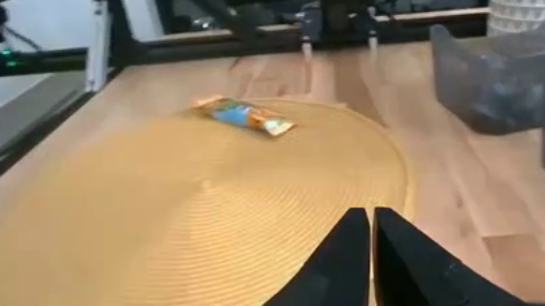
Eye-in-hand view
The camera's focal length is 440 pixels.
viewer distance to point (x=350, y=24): 69.6 centimeters
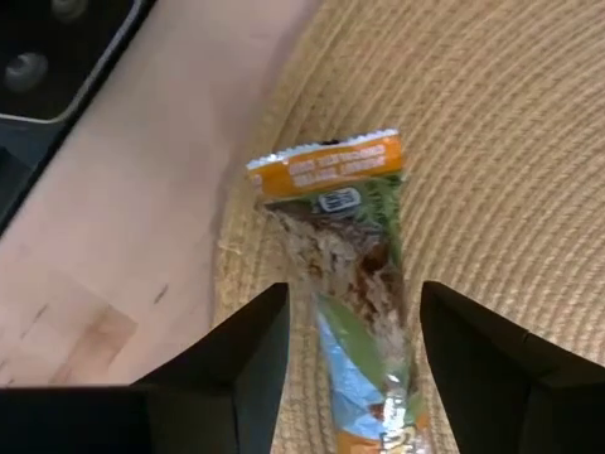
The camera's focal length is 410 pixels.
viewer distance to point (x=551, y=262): 13.5 centimeters
